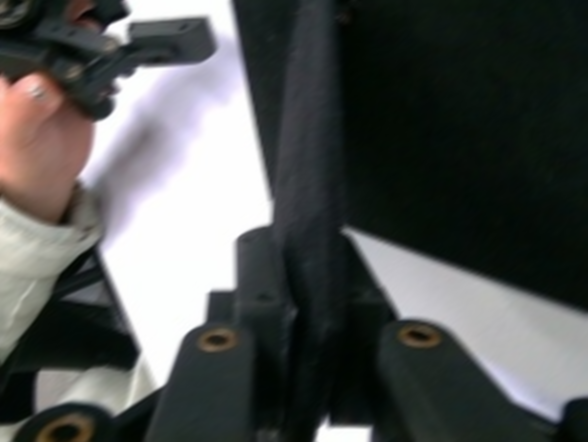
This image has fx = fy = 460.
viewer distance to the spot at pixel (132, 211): 34.3 cm
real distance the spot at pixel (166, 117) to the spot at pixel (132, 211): 7.6 cm
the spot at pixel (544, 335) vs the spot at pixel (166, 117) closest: the spot at pixel (544, 335)
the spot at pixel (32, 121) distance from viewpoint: 25.7 cm
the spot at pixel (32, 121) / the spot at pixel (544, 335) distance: 27.1 cm
